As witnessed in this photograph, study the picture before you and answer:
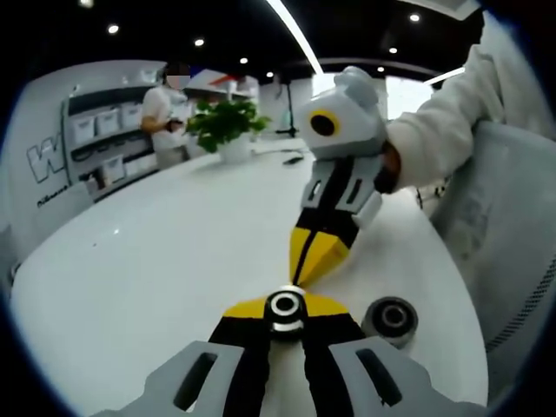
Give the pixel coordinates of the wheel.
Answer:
[285,308]

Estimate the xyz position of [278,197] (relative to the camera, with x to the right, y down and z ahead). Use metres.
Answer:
(-0.006, -0.028, 0.348)

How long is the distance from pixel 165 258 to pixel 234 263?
100 millimetres

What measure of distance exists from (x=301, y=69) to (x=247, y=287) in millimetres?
5514

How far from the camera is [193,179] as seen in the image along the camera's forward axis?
23.02 inches

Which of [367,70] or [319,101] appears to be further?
[367,70]

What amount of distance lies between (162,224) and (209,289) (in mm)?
206

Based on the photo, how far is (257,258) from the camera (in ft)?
0.642

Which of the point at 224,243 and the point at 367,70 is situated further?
the point at 367,70

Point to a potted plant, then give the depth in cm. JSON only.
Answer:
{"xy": [226, 121], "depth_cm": 63.2}

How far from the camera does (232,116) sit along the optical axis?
2.063 ft

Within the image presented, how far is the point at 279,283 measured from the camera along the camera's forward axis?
16.1 cm

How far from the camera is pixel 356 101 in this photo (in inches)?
4.84

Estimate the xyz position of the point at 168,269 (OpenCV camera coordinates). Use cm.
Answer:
(-13.3, 6.8, 18.1)

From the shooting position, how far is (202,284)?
0.533ft

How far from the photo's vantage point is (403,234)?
0.203m

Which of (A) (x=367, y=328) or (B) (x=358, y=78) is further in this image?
(B) (x=358, y=78)

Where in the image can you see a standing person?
(161, 113)

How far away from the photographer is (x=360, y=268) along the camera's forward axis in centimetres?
16.5

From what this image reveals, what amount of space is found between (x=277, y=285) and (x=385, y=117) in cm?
535.4
